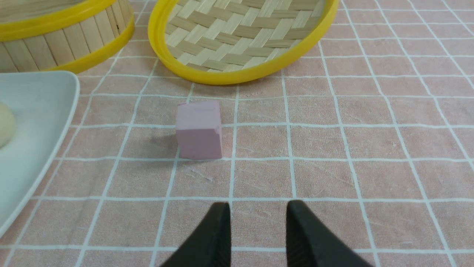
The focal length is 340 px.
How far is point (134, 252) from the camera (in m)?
0.227
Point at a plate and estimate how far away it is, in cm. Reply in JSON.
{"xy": [38, 94], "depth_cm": 33.8}
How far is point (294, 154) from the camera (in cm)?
28.5
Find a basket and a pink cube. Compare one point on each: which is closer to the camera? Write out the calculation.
Basket: at (224, 42), depth ≈ 39.9 cm
Pink cube: at (198, 114), depth ≈ 27.1 cm
Comparison: 27.1 < 39.9
Closer to the camera: pink cube
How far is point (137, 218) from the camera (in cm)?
24.6
